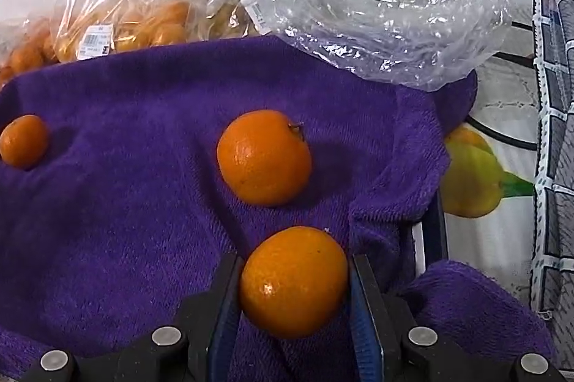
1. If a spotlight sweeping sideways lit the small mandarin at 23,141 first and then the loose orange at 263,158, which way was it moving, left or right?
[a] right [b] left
[a] right
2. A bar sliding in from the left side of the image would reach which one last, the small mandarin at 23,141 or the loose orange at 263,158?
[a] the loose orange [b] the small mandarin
[a] the loose orange
